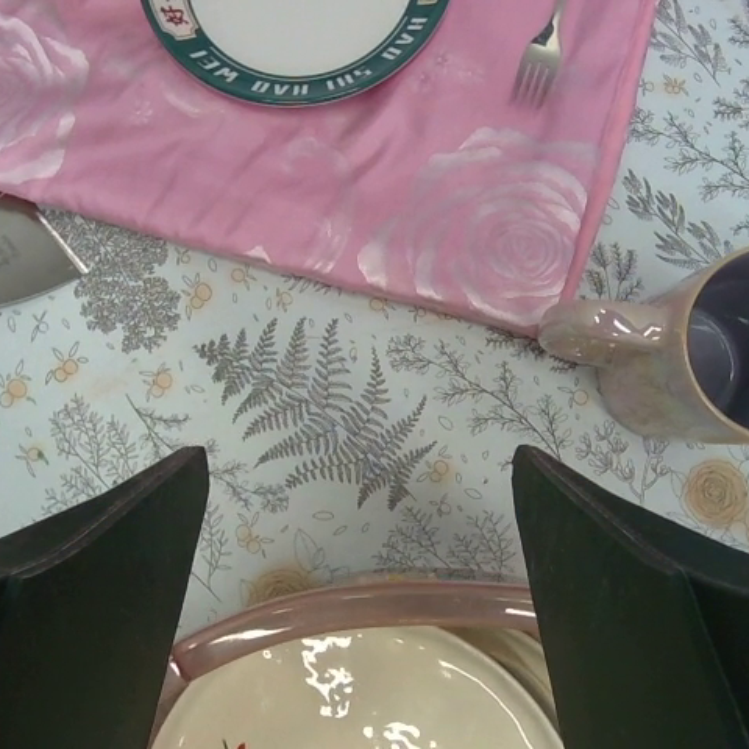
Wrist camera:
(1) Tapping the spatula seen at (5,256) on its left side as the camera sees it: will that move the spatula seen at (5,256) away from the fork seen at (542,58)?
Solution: no
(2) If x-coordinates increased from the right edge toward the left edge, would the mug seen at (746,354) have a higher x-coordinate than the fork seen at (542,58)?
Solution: no
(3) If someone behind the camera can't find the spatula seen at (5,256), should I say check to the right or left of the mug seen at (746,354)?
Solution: left
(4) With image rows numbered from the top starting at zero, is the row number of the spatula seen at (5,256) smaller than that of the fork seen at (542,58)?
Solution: no
